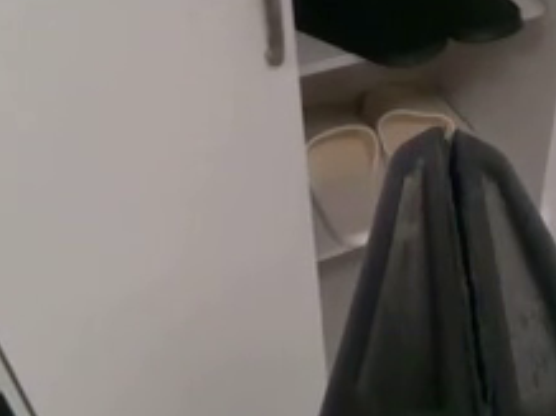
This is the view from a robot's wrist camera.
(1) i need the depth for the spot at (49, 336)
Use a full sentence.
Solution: From the viewpoint of this photo, the spot at (49, 336) is 61.9 cm away.
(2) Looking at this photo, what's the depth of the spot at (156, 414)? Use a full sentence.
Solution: The spot at (156, 414) sits 72.7 cm from the camera.
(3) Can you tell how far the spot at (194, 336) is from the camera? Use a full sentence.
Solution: The distance from the camera to the spot at (194, 336) comes out to 67.7 cm.
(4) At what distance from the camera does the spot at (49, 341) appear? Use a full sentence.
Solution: Along the camera's viewing axis, the spot at (49, 341) is 62.3 cm out.
